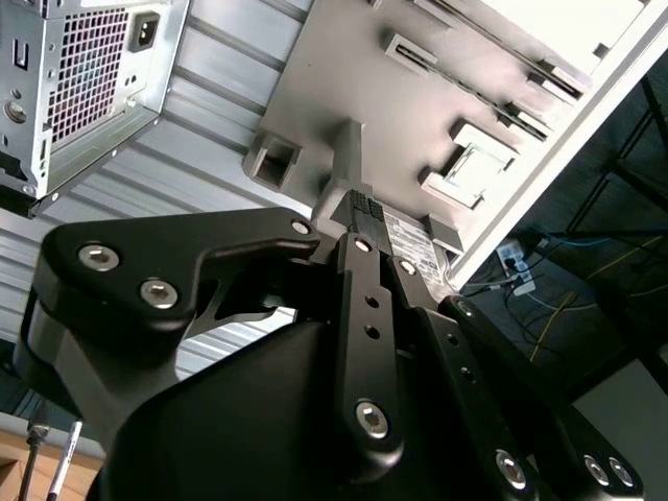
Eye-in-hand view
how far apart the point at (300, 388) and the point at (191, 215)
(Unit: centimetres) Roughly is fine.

~5 cm

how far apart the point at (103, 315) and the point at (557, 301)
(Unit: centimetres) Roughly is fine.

~165 cm

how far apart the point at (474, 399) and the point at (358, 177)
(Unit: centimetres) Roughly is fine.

~19 cm

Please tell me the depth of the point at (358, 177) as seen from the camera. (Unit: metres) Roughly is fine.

~0.25 m

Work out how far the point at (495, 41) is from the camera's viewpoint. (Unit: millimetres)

~301 mm

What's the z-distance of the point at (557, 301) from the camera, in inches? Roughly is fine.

~58 in

